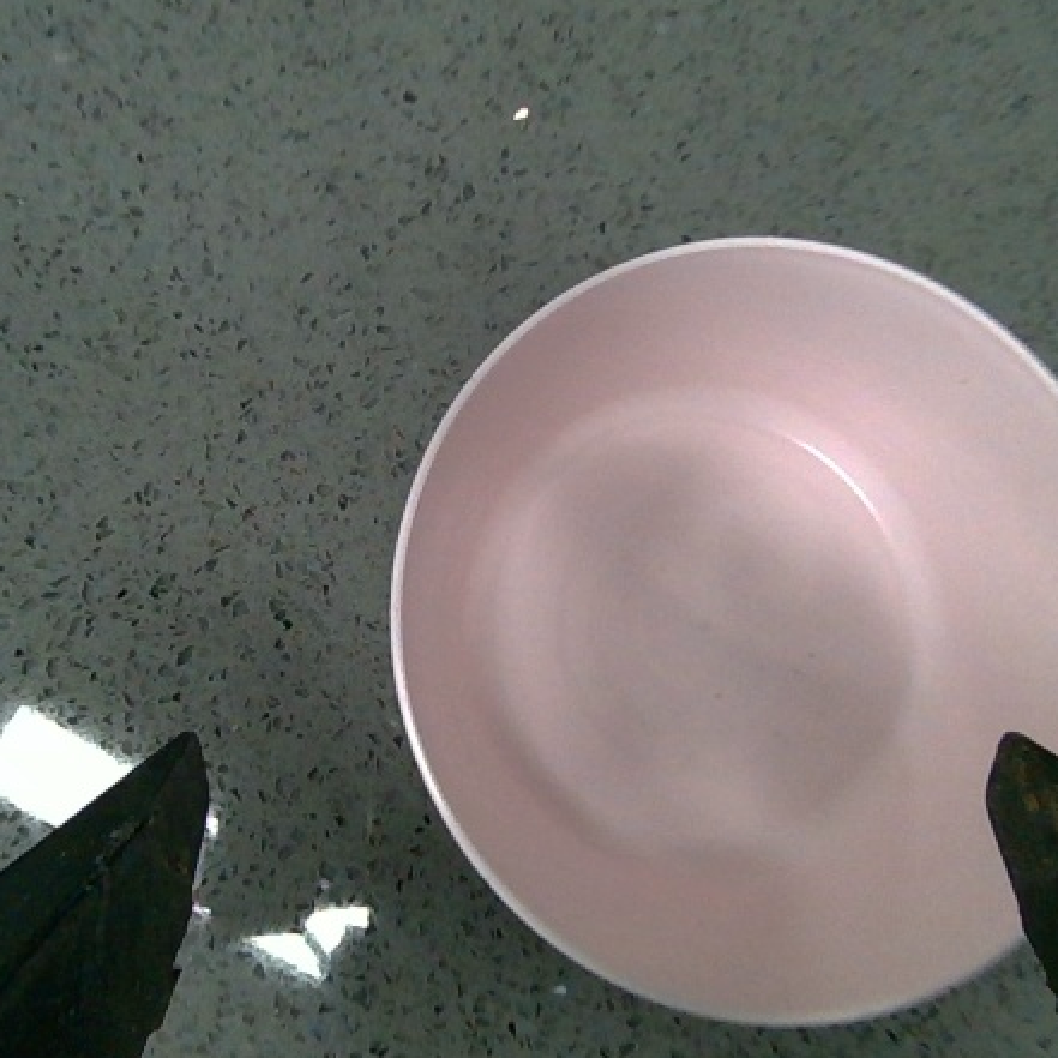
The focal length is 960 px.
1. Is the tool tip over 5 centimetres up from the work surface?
yes
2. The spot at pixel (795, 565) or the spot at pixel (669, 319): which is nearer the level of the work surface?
It's the spot at pixel (795, 565).
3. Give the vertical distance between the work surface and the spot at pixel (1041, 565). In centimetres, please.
It's 3.1 centimetres up.
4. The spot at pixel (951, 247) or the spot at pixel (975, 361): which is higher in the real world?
The spot at pixel (975, 361) is higher.
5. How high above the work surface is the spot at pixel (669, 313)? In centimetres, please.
It's 3.4 centimetres up.
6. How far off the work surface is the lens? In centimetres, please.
It's 18.3 centimetres up.
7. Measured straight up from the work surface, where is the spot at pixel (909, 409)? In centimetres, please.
Its height is 2.4 centimetres.
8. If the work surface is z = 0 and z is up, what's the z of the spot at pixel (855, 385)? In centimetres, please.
It's 2.2 centimetres up.
